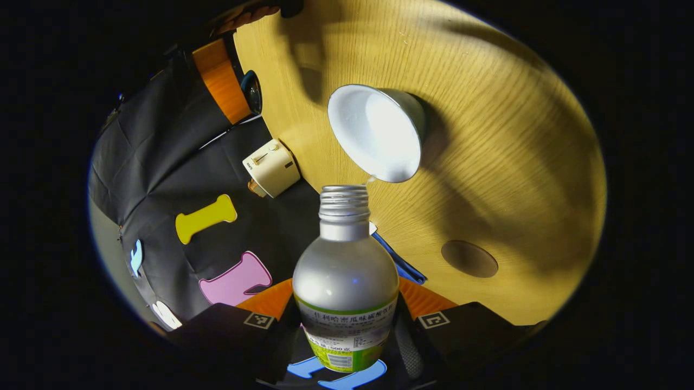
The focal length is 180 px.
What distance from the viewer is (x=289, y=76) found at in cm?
20.0

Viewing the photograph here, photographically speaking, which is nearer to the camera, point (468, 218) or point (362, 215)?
point (362, 215)

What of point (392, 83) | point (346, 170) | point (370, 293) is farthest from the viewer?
point (346, 170)

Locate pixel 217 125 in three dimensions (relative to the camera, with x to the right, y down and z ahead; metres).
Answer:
(-0.561, -0.350, 0.530)

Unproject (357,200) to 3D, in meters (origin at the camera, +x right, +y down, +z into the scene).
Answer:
(0.005, 0.002, 0.082)

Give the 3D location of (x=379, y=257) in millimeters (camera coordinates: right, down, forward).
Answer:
(16, 34, 79)

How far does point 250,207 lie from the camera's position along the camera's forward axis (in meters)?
0.549

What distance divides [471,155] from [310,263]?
0.472 ft

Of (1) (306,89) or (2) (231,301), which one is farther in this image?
(2) (231,301)

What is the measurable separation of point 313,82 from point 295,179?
1.525 ft

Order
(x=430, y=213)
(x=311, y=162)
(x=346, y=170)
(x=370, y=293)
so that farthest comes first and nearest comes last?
(x=311, y=162) → (x=346, y=170) → (x=430, y=213) → (x=370, y=293)

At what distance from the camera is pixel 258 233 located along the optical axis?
0.531 metres

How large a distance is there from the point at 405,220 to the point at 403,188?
0.276 ft

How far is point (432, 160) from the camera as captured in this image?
150 mm

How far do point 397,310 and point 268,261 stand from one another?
532 mm

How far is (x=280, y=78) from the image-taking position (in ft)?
0.723

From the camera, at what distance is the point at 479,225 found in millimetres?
155

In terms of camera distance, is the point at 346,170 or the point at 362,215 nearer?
the point at 362,215

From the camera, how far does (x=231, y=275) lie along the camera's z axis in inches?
15.44

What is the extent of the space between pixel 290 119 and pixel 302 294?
0.383 m

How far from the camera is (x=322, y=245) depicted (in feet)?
0.267

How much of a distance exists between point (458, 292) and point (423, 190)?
0.389 meters

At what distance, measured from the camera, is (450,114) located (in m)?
0.098
